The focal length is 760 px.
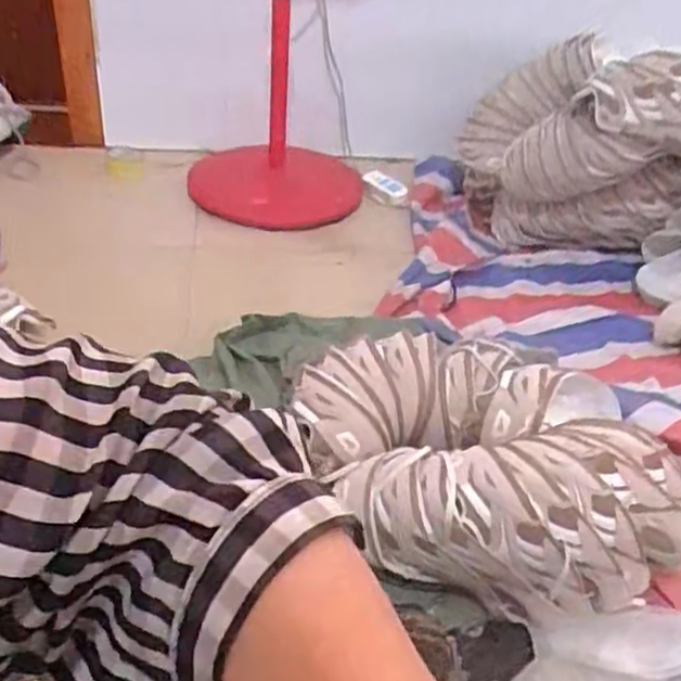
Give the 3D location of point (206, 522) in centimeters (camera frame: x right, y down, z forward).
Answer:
(-4.1, 5.5, 22.8)

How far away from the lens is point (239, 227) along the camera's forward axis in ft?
6.43

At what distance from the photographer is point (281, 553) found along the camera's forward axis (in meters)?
0.21

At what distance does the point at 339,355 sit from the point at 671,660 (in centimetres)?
55.7

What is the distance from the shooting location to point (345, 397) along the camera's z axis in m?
1.02

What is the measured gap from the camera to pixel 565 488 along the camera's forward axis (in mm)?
846

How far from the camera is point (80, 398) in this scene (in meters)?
0.25

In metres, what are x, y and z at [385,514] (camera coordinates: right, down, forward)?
(0.053, 0.203, 0.878)

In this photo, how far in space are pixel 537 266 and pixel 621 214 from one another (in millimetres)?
210

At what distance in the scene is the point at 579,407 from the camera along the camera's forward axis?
1181 mm

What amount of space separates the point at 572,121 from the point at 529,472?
2.926 feet

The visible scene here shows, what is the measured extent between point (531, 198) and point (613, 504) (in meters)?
0.91

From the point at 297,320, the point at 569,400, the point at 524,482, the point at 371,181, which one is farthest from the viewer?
the point at 371,181

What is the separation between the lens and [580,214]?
165.1 centimetres

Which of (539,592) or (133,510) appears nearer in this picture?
(133,510)

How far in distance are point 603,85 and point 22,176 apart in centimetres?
163.3

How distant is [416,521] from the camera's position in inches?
34.03

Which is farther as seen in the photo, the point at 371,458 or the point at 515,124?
the point at 515,124

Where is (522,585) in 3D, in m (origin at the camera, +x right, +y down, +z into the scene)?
(0.210, 0.282, 0.869)

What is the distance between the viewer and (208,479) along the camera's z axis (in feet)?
0.78

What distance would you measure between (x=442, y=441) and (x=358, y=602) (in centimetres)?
87.9

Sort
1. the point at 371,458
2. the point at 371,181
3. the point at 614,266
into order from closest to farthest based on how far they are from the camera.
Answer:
the point at 371,458 → the point at 614,266 → the point at 371,181

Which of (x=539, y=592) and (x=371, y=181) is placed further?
(x=371, y=181)
